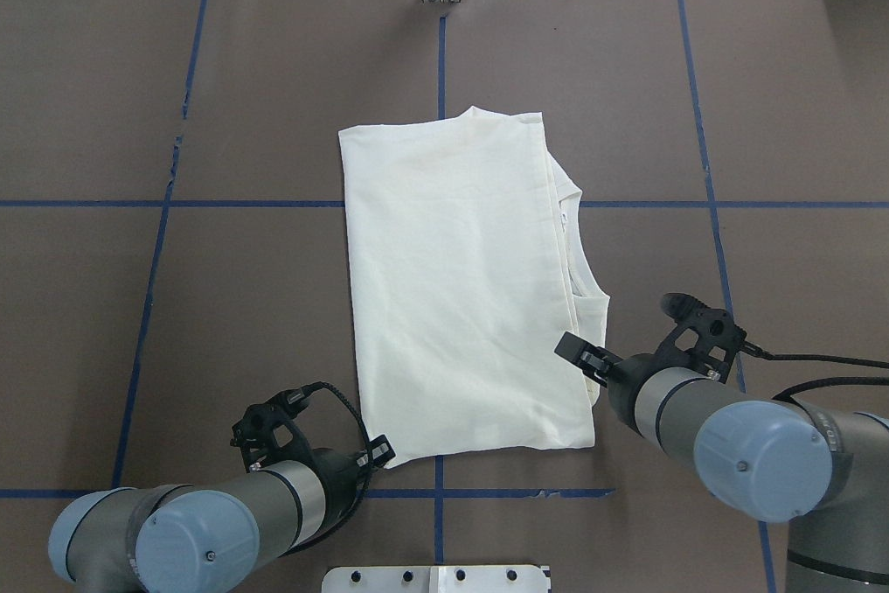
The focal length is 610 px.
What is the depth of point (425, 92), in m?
0.97
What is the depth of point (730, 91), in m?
0.97
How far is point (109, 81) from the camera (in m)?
0.97
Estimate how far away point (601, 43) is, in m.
1.01
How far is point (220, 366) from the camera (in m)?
0.81
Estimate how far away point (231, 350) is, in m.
0.82
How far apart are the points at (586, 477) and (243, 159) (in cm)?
66.8
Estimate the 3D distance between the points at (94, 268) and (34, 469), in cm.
26.9
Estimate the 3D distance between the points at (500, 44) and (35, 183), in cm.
74.2
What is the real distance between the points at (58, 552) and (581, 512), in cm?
54.7
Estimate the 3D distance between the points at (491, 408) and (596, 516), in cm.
18.2
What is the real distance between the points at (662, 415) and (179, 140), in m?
0.80
